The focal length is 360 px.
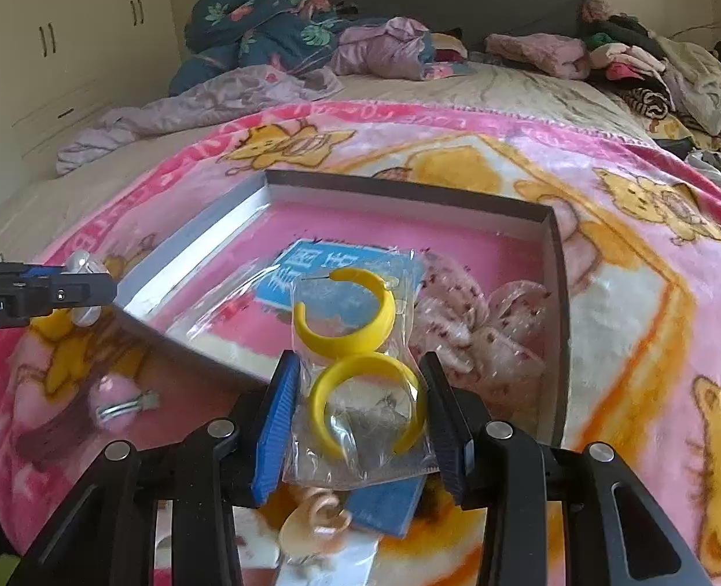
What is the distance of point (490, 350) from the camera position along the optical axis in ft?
0.577

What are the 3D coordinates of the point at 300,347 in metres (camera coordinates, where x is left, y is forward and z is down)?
(0.020, 0.118, 0.018)

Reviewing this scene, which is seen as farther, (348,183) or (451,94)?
(451,94)

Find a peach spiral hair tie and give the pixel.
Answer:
(316, 524)

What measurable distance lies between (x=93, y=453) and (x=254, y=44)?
4.274 ft

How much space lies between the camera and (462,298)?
0.211 m

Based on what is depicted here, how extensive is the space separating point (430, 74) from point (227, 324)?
3.703ft

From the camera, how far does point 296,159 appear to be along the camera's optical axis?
473mm

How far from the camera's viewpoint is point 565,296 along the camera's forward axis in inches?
7.67

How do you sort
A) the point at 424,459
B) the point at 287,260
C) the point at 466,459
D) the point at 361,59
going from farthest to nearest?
1. the point at 361,59
2. the point at 287,260
3. the point at 424,459
4. the point at 466,459

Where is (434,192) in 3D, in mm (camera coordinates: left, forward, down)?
(-69, 314, -92)

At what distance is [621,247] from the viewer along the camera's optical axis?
0.283m

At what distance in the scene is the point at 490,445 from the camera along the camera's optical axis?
70 millimetres

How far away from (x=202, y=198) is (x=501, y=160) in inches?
15.95

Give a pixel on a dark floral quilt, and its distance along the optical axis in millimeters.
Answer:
[258, 32], 1010 millimeters

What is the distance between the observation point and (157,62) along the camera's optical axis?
6.572ft

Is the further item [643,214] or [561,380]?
[643,214]

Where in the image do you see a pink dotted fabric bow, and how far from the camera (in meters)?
(478, 322), 0.196 meters

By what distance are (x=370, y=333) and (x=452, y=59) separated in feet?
5.480

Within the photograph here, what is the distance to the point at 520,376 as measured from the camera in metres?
0.171
